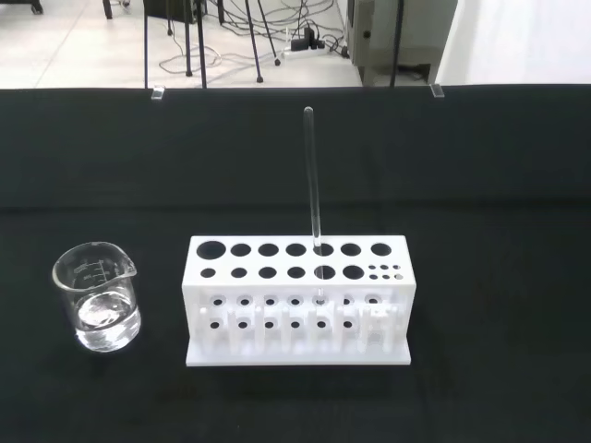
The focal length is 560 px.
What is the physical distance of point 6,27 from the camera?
299.8 centimetres

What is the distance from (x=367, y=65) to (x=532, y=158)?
175.9cm

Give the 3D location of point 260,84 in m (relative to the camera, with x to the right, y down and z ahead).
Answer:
(-0.173, -0.640, 2.613)

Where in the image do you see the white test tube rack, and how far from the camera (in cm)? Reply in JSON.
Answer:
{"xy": [297, 300], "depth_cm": 57.7}

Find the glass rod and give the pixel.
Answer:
[312,175]

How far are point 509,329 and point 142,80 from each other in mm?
2306

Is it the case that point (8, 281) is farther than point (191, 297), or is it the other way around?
point (8, 281)

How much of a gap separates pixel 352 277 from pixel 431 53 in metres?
2.122

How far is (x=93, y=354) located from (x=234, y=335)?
5.80 inches

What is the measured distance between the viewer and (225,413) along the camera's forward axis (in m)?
0.539

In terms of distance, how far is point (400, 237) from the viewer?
1.958 ft

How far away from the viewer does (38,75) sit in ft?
8.530

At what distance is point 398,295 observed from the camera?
0.557 meters

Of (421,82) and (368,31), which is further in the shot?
(421,82)

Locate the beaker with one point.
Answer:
[97,297]

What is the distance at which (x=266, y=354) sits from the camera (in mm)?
581

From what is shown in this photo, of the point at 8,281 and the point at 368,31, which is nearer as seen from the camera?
the point at 8,281

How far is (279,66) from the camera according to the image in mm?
2741

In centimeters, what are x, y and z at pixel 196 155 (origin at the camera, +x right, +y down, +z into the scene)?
(-15.5, -10.2, 85.6)

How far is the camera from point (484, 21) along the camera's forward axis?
5.496 ft
